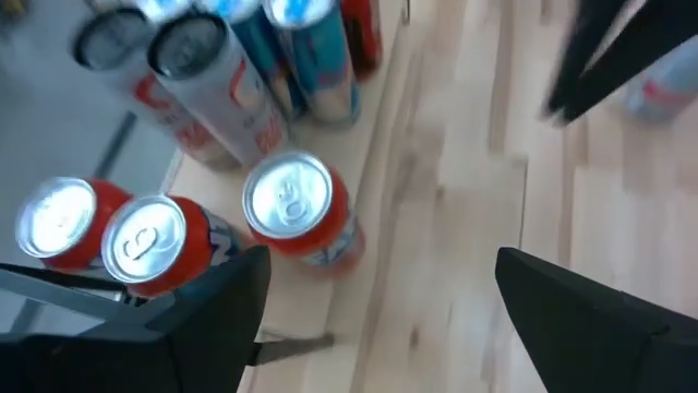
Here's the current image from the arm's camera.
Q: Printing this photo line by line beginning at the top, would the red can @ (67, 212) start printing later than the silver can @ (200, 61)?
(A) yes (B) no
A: A
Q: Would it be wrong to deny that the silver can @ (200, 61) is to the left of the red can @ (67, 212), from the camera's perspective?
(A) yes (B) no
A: B
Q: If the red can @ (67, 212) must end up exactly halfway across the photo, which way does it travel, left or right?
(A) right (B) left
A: A
